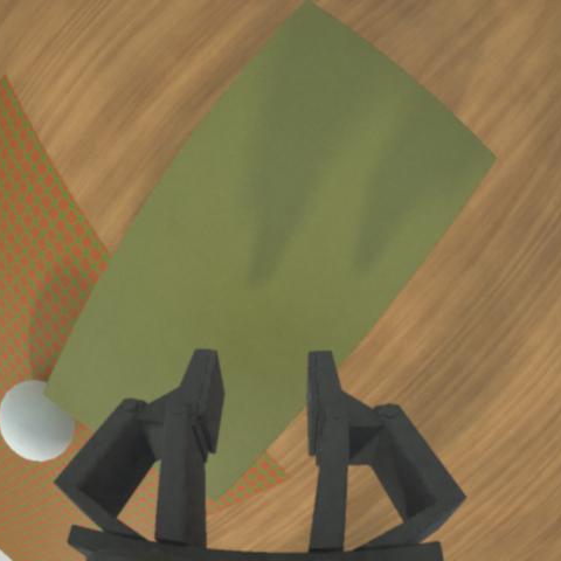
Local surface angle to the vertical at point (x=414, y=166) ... 90 deg
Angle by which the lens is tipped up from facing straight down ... 13 deg
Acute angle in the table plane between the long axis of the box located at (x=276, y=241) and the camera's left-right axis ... 53 deg
